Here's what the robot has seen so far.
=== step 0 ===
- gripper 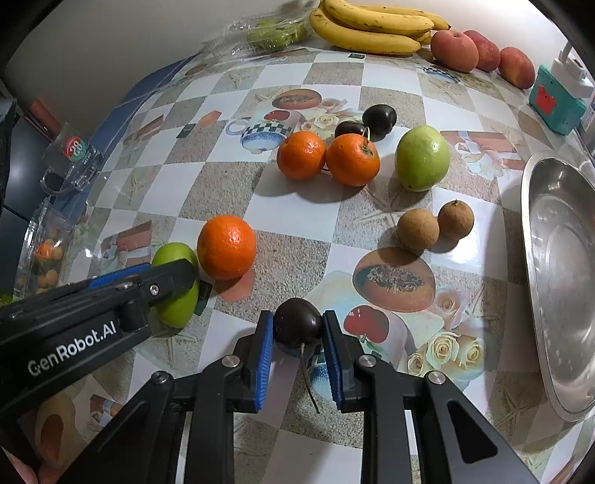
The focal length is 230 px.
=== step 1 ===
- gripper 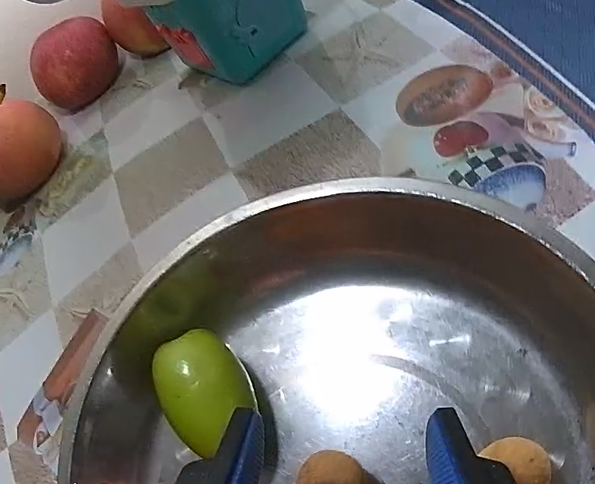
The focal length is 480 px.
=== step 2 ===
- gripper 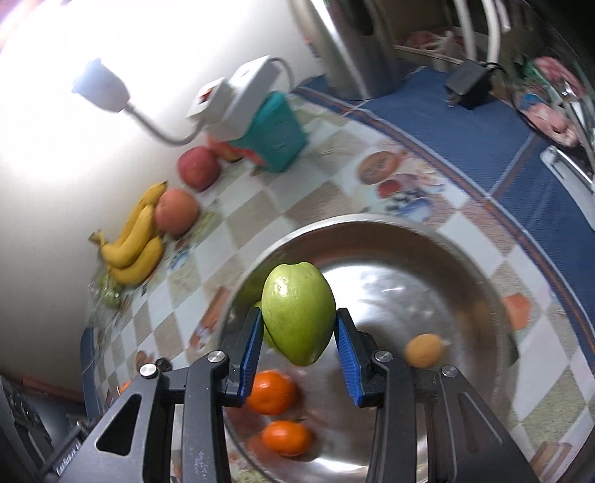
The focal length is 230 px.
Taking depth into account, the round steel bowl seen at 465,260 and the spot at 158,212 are 0.38 metres apart.
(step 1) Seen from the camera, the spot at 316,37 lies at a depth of 0.29 metres.
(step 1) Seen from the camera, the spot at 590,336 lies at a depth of 0.13 metres.
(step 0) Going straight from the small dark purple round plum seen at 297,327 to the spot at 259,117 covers 0.20 metres.
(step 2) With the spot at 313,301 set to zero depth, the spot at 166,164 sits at 0.26 metres.
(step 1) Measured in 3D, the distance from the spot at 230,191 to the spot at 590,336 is 0.18 metres.
